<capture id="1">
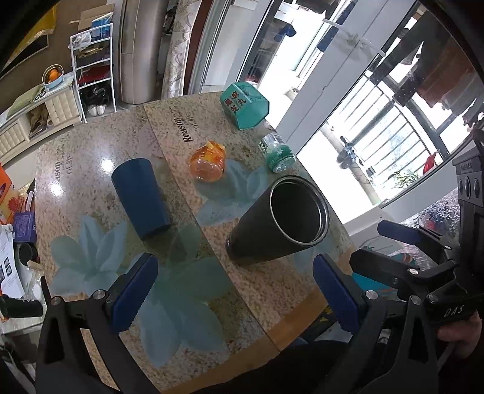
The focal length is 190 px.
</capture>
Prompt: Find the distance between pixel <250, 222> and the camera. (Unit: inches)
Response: 8

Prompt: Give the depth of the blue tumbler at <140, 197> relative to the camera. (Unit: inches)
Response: 10

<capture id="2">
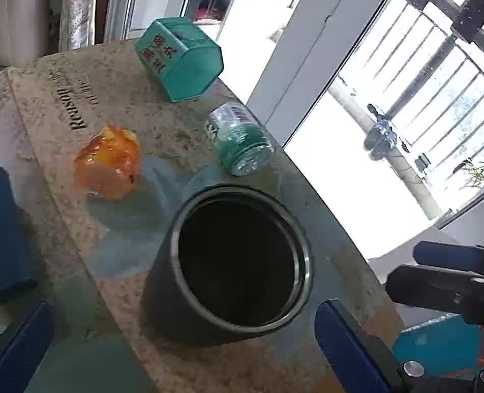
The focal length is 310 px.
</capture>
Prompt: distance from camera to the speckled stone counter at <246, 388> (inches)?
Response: 11

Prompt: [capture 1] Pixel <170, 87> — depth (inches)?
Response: 50

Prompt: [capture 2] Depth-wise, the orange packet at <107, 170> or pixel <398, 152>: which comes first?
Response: orange packet at <107, 170>

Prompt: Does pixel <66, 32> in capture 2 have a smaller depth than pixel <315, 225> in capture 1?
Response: Nope

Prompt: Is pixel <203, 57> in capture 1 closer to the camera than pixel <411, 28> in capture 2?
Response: Yep

